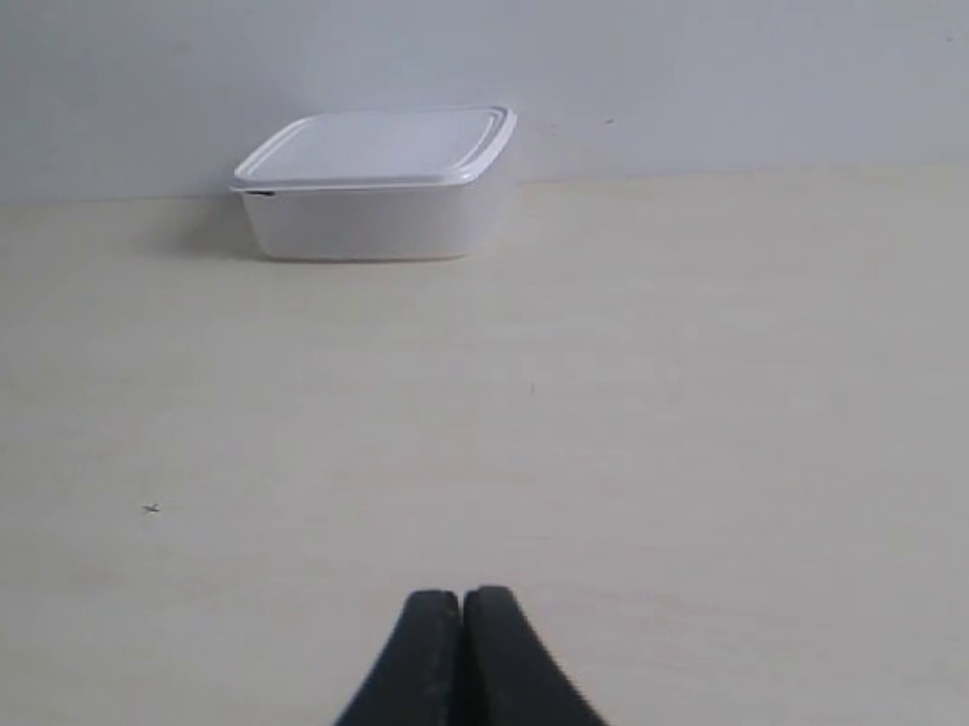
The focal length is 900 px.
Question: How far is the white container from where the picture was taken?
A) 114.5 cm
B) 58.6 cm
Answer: B)

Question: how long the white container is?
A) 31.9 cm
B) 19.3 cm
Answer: B)

